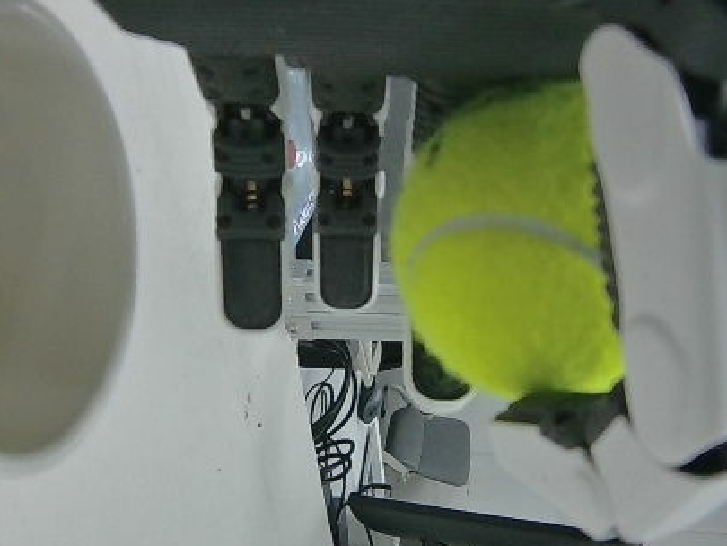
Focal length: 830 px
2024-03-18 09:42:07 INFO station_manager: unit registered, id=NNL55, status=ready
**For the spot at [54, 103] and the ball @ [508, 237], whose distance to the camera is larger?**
the spot at [54, 103]

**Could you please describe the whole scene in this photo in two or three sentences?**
A robotic hand with black and white fingers is holding a yellow-green tennis ball near a white surface, with part of a pale rounded object at the left edge. In the background there are dark cables, a grey chair and a light-coloured floor.

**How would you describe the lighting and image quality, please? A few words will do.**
Bright lighting, slightly soft and grainy.

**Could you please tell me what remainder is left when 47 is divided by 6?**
The remainder is 5, because 6 times 7 is 42 and 47 minus 42 is 5.

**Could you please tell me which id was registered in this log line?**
The registered id is NNL55.

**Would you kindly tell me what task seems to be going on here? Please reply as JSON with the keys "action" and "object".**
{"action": "grasping or holding", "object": "tennis ball"}

